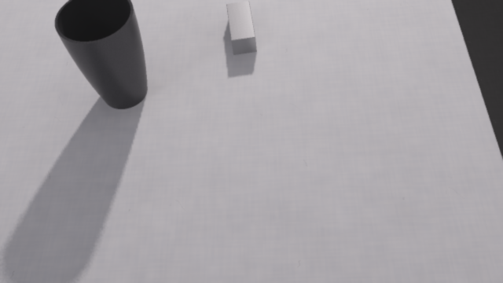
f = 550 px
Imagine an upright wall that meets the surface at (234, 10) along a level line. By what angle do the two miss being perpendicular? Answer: 0°
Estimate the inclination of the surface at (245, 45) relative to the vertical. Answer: 0°
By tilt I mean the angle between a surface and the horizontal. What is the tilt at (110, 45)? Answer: 89°
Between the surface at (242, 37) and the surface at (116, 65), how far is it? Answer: 18.2 cm
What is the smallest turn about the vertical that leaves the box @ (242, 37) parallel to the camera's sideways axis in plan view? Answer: 83°
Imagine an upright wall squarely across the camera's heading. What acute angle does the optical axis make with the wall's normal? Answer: 55°
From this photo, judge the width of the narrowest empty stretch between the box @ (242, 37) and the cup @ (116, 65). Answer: 11.8 cm
